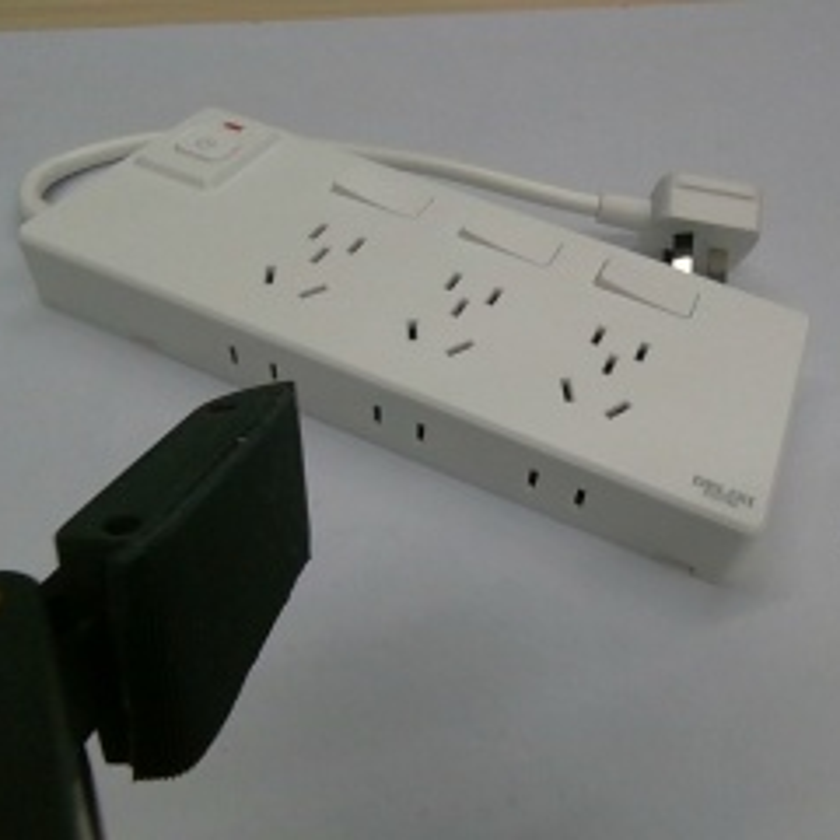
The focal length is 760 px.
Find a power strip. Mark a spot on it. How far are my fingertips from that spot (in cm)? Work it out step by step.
Where the fingertips would meet: at (600, 470), depth ~ 11.4 cm
Power strip: at (558, 369), depth ~ 19.6 cm
Forward = object depth - fingertip depth = 19.6 - 11.4 = 8.2 cm
Right of the fingertips ~ -0.4 cm
Down from the fingertips ~ -2.1 cm
Straight-line distance = sqrt(forward**2 + right**2 + down**2) = sqrt(8.2**2 + (-0.4)**2 + (-2.1)**2) = 8.5 cm
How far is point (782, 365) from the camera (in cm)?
20.6
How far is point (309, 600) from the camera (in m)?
0.173
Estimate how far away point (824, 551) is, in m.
0.200
